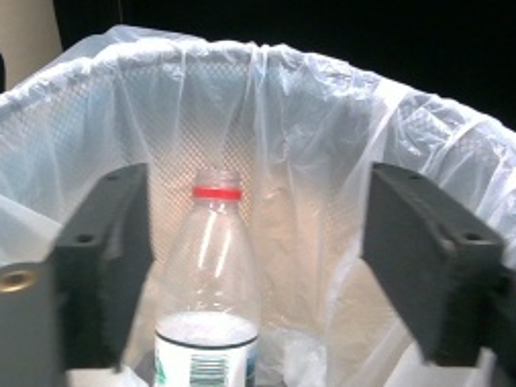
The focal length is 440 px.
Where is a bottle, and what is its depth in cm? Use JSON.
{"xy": [209, 300], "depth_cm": 26.0}
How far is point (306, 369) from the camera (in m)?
0.33
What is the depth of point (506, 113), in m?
1.02
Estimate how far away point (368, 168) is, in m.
0.24
